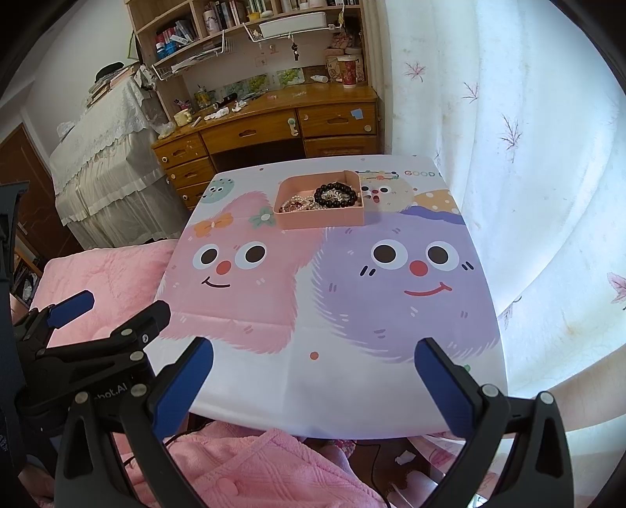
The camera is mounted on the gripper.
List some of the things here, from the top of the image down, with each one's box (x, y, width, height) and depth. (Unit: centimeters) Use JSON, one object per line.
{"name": "red paper cup", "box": [337, 55, 21, 33], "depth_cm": 87.2}
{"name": "wooden desk", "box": [152, 84, 229, 125], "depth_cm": 87.3}
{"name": "pink tray", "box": [273, 170, 91, 59], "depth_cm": 53.2}
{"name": "black bead bracelet", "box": [314, 182, 43, 26], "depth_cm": 46.3}

